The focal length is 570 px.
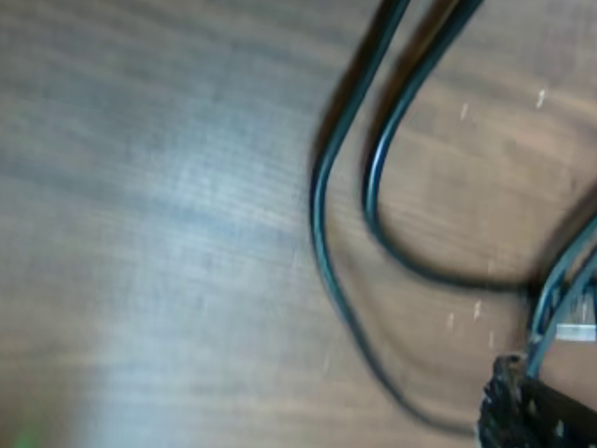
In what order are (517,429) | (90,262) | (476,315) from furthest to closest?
(476,315), (90,262), (517,429)

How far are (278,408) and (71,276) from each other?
0.376 feet

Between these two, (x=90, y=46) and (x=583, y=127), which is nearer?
(x=90, y=46)

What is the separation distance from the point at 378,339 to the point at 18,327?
14.1 cm

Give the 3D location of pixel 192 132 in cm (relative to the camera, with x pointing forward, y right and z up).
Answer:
(15.8, -3.0, 2.6)

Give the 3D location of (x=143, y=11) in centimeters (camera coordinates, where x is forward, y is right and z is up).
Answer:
(13.3, -3.8, 5.2)

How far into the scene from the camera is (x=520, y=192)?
182 mm

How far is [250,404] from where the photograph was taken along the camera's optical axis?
0.846ft

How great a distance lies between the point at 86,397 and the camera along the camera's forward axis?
0.25 m

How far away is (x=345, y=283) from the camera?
0.674ft

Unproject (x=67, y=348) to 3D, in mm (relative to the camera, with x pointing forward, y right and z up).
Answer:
(224, -94, -51)

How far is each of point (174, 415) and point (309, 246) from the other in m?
0.12

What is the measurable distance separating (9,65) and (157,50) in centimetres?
4.0

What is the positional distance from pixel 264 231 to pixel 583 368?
0.15m

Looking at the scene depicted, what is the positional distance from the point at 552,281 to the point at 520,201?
0.04 meters

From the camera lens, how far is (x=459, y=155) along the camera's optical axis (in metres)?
0.17

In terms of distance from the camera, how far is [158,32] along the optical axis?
5.40 inches

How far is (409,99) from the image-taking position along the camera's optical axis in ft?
0.51

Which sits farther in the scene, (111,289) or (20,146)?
(111,289)

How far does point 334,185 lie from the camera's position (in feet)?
0.57

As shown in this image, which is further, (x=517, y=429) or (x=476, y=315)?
(x=476, y=315)

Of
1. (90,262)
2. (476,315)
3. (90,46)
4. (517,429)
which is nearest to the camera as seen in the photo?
(517,429)

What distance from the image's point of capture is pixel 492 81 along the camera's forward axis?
0.509 feet
